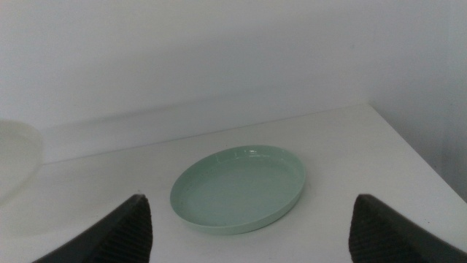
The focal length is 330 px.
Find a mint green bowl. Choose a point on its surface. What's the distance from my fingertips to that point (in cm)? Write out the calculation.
Where the fingertips would meet: pixel (249, 222), depth ≈ 11.9 cm
Mint green bowl: pixel (237, 190), depth ≈ 45.0 cm
Forward = object depth − fingertip depth = 45.0 − 11.9 = 33.1 cm
Right of the fingertips ≈ 0.5 cm
Down from the fingertips ≈ 4.6 cm
Distance = √(forward² + right² + down²) = √(33.1² + 0.5² + 4.6²) = 33.4 cm
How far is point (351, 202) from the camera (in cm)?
38.6
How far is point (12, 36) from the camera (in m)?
0.58
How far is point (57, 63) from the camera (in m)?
0.60
